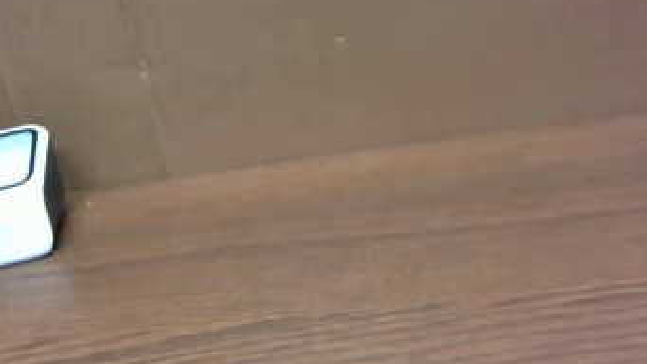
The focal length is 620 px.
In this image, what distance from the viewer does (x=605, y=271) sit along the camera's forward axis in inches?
16.29

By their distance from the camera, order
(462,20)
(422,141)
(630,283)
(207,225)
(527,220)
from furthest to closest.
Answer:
(422,141), (462,20), (207,225), (527,220), (630,283)

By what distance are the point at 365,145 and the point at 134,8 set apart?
0.258 m

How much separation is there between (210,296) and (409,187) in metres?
0.202

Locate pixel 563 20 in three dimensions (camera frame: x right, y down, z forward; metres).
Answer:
(0.205, -0.141, 0.581)

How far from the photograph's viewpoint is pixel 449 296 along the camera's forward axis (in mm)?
408

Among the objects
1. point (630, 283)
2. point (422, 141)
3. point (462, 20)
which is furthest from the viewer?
point (422, 141)

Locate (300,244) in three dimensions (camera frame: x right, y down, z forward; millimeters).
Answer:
(-19, 49, 486)

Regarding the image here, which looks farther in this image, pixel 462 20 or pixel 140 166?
pixel 140 166

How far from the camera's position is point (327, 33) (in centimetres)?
57.6

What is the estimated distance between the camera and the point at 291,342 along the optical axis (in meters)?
0.384

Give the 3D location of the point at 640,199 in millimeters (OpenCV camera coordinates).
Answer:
(224, 13, 485)

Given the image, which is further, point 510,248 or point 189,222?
point 189,222

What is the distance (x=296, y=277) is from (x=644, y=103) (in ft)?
1.243

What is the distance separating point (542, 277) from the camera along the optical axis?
1.366ft

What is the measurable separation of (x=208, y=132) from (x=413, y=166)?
0.656 feet

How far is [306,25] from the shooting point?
57.2 centimetres

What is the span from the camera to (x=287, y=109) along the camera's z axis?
0.606m

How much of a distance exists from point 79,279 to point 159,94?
20.7 cm

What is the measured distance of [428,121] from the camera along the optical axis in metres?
0.618

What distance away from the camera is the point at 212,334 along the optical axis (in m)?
0.397

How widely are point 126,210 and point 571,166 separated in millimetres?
392

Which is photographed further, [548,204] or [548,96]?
[548,96]
